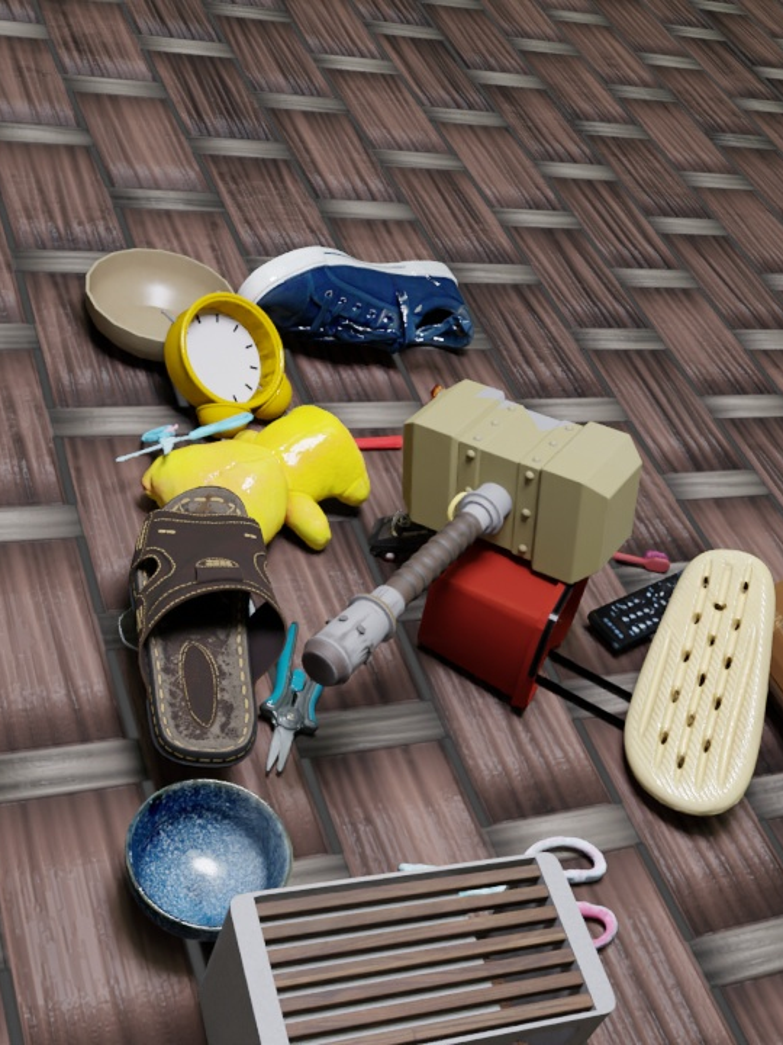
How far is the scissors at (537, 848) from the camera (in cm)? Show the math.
Edge pixels: (401, 863), (610, 944)
Physical size across the line of sight ≈ 17.1 cm
Size in the image = sqrt((610 - 401)^2 + (944 - 863)^2) = 224 px
Focal length ≈ 1330 px
Depth = focal length * physical size / size in the image = 1330 * 17.1 / 224 = 101.5 cm
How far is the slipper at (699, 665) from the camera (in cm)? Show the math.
Edge pixels: (732, 549), (680, 813)
Physical size across the line of sight ≈ 23.5 cm
Size in the image = sqrt((732 - 680)^2 + (813 - 549)^2) = 269 px
Depth = focal length * physical size / size in the image = 1330 * 23.5 / 269 = 116.2 cm
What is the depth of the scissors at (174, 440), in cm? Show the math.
Edge pixels: (117, 457), (249, 423)
Physical size across the line of sight ≈ 12.2 cm
Size in the image = sqrt((249 - 117)^2 + (457 - 423)^2) = 136 px
Depth = focal length * physical size / size in the image = 1330 * 12.2 / 136 = 119.3 cm
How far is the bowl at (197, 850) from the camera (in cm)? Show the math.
Edge pixels: (124, 859), (292, 859)
Physical size across the line of sight ≈ 11.6 cm
Size in the image = 292 - 124 = 168 px
Depth = focal length * physical size / size in the image = 1330 * 11.6 / 168 = 91.8 cm
